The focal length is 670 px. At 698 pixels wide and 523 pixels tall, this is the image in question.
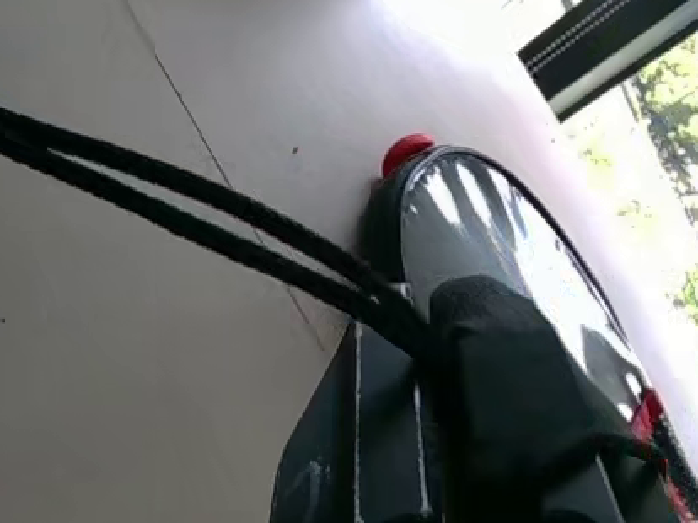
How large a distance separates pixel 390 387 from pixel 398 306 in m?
0.011

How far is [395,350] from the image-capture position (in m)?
0.074

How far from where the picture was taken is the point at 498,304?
7.8 centimetres

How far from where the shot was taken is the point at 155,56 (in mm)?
199

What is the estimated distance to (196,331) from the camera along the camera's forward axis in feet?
0.518

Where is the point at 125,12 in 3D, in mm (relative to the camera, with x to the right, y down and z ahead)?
(-66, -74, 198)

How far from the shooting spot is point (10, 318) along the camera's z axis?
0.128 metres

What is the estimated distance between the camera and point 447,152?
0.842ft

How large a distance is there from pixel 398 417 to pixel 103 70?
150 mm

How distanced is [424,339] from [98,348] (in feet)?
0.289

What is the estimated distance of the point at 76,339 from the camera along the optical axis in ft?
0.443

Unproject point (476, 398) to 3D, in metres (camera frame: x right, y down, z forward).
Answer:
(0.012, 0.013, 0.064)

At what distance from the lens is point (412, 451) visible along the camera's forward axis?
61mm

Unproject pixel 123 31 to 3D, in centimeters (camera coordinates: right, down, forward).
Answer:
(-6.5, -6.6, 19.3)

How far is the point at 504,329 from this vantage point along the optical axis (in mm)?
72
